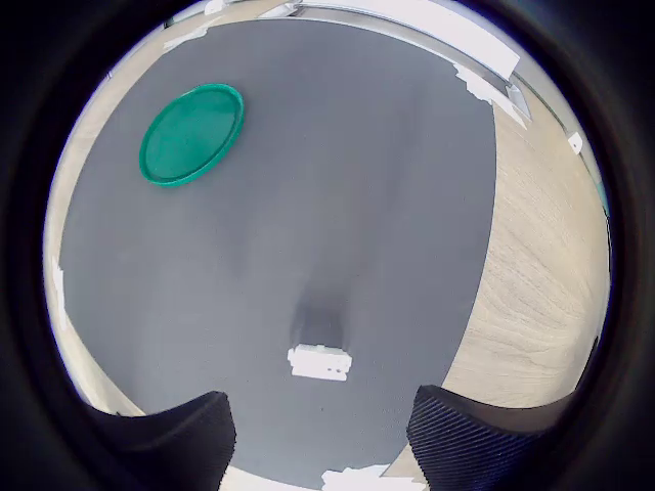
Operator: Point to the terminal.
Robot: (x=322, y=361)
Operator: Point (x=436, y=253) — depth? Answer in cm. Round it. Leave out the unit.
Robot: 15
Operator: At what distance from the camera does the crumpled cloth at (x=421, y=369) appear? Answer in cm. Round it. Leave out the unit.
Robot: Not in this picture
